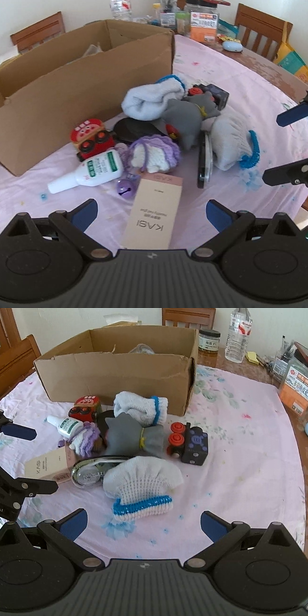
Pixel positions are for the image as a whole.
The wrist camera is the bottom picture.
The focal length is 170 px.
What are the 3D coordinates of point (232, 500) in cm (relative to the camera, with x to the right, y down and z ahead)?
(9.3, 4.5, 19.2)

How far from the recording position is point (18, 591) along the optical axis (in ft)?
0.096

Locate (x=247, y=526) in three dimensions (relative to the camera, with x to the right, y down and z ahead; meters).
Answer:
(0.051, 0.034, 0.081)

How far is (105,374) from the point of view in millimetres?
238

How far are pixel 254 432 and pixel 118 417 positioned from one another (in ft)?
0.718

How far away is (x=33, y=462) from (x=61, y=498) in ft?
0.214

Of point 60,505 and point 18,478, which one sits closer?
point 18,478

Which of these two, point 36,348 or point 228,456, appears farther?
point 36,348

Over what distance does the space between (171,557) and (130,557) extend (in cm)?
4.1

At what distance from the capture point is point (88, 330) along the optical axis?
0.350m

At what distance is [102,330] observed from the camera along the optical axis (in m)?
0.351

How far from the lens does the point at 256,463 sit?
0.734 feet

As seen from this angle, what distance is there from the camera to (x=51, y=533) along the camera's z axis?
67 mm

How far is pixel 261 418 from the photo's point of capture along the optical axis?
0.283 meters

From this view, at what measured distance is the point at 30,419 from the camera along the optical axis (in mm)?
294

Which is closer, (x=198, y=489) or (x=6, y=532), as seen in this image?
(x=6, y=532)

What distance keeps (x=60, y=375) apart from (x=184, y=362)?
21.5 cm
